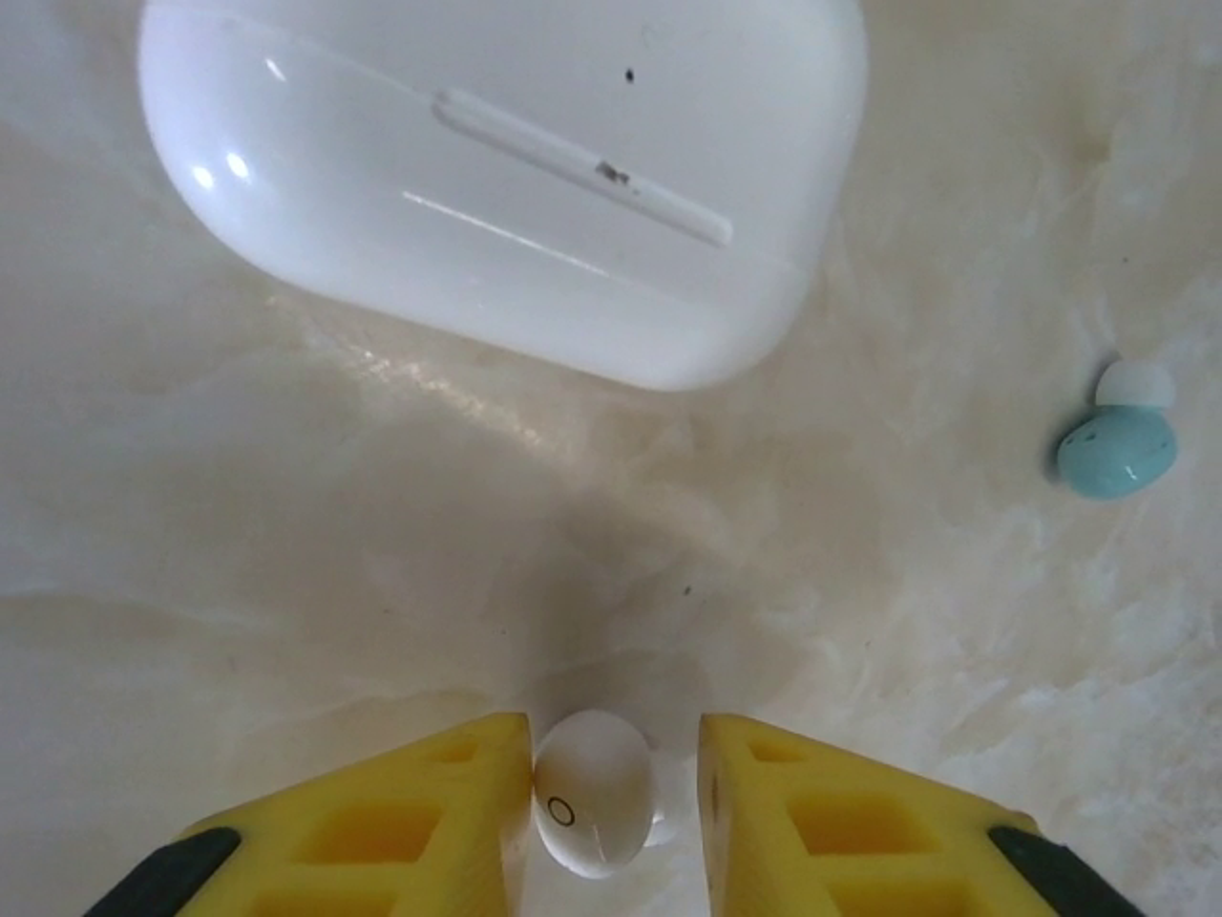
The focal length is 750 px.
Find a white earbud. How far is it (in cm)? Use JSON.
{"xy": [592, 818], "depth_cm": 9.1}
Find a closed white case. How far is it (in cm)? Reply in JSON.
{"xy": [506, 172], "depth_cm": 5.4}
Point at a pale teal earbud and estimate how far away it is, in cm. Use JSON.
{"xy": [1119, 449], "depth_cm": 13.1}
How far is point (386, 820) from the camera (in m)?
0.071
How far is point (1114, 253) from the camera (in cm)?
13.1
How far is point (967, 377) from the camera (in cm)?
12.2
